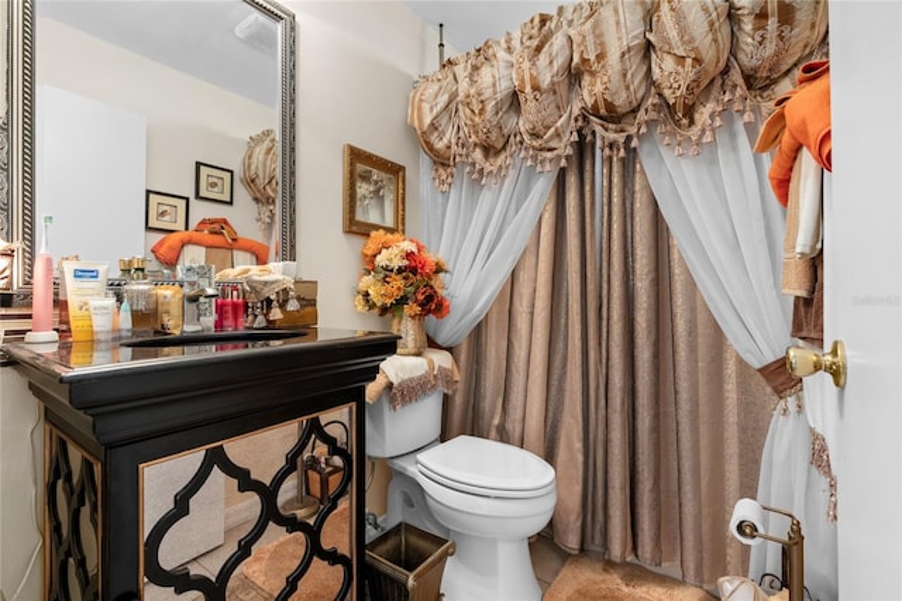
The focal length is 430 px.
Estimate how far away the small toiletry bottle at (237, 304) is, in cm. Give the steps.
Opposite edges: (237, 284), (238, 329)
Real span ≈ 14.1 cm
Span in the image = √((238 − 237)² + (329 − 284)²) = 45 px
Distance from the camera = focal length × real span ÷ span in the image = 430 × 14.1 ÷ 45 = 134.7 cm
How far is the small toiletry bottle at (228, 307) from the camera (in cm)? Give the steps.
Opposite edges: (227, 284), (229, 329)
Real span ≈ 13.4 cm
Span in the image = √((229 − 227)² + (329 − 284)²) = 45 px
Distance from the camera = focal length × real span ÷ span in the image = 430 × 13.4 ÷ 45 = 128.0 cm
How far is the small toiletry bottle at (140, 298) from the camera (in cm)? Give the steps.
Opposite edges: (136, 257), (142, 331)
Real span ≈ 19.9 cm
Span in the image = √((142 − 136)² + (331 − 257)²) = 74 px
Distance from the camera = focal length × real span ÷ span in the image = 430 × 19.9 ÷ 74 = 115.6 cm
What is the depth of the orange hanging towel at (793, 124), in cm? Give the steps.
Opposite edges: (826, 59), (782, 207)
Real span ≈ 36.2 cm
Span in the image = √((826 − 782)² + (207 − 59)²) = 154 px
Distance from the camera = focal length × real span ÷ span in the image = 430 × 36.2 ÷ 154 = 101.1 cm
